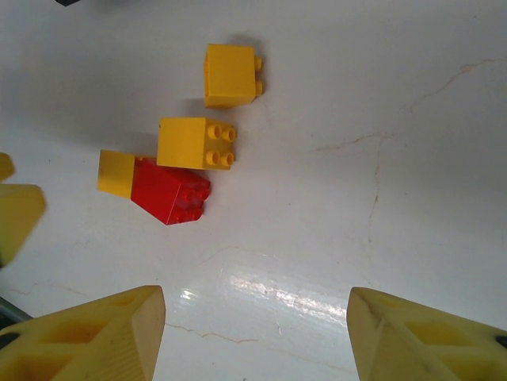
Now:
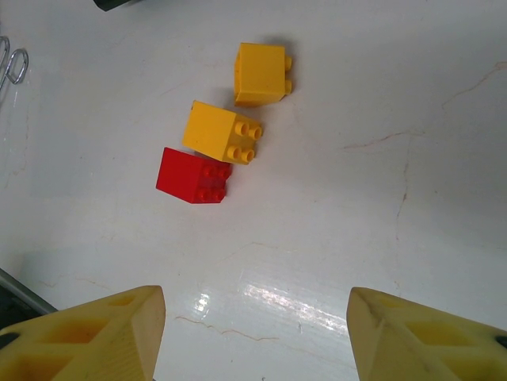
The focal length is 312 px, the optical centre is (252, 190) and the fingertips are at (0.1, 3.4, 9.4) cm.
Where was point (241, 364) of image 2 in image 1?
[222, 366]
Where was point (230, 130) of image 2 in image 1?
[203, 136]
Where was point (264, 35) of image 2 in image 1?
[232, 34]
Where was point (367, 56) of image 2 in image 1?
[336, 57]
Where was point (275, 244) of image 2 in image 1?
[251, 247]
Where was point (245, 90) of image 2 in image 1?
[214, 93]
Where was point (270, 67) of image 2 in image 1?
[239, 68]
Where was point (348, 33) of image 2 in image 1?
[316, 33]
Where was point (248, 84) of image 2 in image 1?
[217, 87]
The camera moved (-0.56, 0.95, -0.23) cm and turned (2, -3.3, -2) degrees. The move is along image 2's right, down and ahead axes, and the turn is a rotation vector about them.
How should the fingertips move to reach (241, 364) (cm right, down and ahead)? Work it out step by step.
Same point in image 1: (222, 366)
Lens distortion: small
With the camera's turn undone = (222, 366) rotated by (-2, 3.3, 2) degrees = (233, 379)
Parallax in y = 379 - 364 = 15 px
Pixels from centre = 379 - 190 = 189 px
Depth = (focal length * move down - pixels from centre * move ahead) / parallax = (312 * 0.95 - 189 * (-0.23)) / 15 = (296.4 - (-43.47)) / 15 = 339.87 / 15 = 22.7 cm
Right of the camera = (x - centre x) * depth / focal length = (241 - 252) * 22.7 / 312 = -0.8 cm
Down from the camera = (y - centre y) * depth / focal length = (364 - 190) * 22.7 / 312 = 12.7 cm
Offset = (right, down, depth) - fingertips = (-0.8, 12.7, 22.7) - (0.1, 3.4, 9.4) = (-0.9, 9.3, 13.3) cm
If I closed now, would that point be between the fingertips? no
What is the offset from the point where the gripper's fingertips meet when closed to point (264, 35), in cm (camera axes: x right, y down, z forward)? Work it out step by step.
Same point in image 1: (232, 34)
Lens distortion: small
With the camera's turn undone = (232, 34) rotated by (-2, 3.3, 2) degrees = (255, 47)
Parallax in y = 47 - 35 = 12 px
Pixels from centre = 47 - 190 = -143 px
Depth = (focal length * move down - pixels from centre * move ahead) / parallax = (312 * 0.95 - (-143) * (-0.23)) / 12 = (296.4 - 32.89) / 12 = 263.51 / 12 = 22.0 cm
Right of the camera = (x - centre x) * depth / focal length = (264 - 252) * 22.0 / 312 = 0.8 cm
Down from the camera = (y - centre y) * depth / focal length = (35 - 190) * 22.0 / 312 = -10.9 cm
Offset = (right, down, depth) - fingertips = (0.8, -10.9, 22.0) - (0.1, 3.4, 9.4) = (0.7, -14.3, 12.6) cm
If I closed now, would that point be between the fingertips? no
